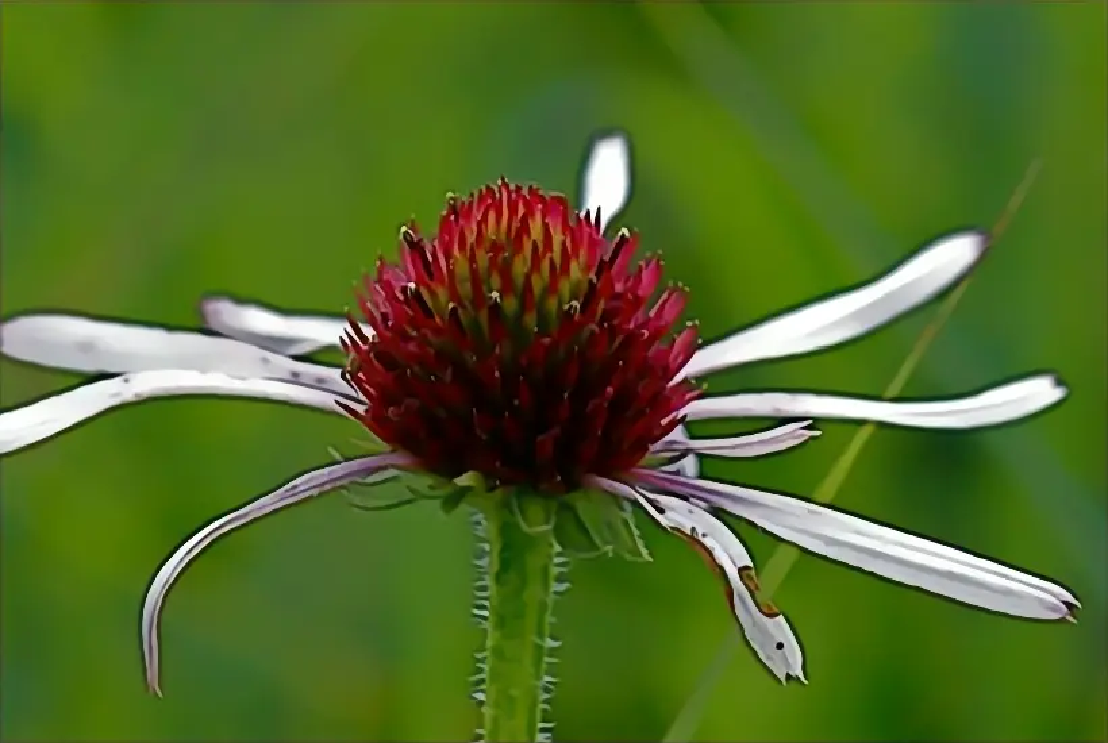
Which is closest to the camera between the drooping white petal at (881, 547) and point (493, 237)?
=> the drooping white petal at (881, 547)
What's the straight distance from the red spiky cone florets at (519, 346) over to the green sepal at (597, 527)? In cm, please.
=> approx. 2.1cm
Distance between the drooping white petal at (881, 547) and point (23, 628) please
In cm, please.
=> approx. 11.8cm
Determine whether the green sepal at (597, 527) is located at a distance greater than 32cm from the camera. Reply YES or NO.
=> NO
